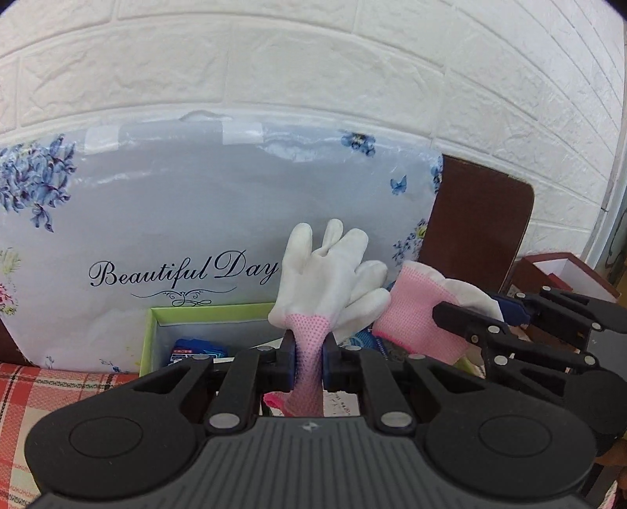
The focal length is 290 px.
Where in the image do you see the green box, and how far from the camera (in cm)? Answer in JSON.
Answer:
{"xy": [188, 313], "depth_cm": 25.2}

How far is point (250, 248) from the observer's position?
240 mm

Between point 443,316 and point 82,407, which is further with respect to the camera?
point 443,316

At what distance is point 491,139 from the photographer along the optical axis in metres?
0.277

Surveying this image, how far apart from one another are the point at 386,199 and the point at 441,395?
0.212 meters

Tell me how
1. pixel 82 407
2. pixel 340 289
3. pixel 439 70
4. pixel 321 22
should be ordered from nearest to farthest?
pixel 82 407
pixel 340 289
pixel 321 22
pixel 439 70

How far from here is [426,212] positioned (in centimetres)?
27.6

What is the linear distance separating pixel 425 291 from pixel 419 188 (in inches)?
4.85

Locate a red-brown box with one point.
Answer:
(564, 274)

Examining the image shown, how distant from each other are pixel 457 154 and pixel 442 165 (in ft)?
0.154

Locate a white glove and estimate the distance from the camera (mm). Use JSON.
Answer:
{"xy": [325, 274], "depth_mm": 158}

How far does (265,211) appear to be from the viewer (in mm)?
226

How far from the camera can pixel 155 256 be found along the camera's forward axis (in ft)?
0.711

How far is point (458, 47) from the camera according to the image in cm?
20.6

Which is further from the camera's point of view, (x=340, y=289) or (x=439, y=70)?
(x=439, y=70)

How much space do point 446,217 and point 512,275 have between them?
262mm

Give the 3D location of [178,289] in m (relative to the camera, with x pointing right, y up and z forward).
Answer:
(-0.117, -0.021, 0.240)

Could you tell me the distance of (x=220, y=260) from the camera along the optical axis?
0.237 meters

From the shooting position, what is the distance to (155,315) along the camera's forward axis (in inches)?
9.55

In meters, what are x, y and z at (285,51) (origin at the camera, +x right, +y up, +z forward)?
(-0.019, 0.167, 0.182)
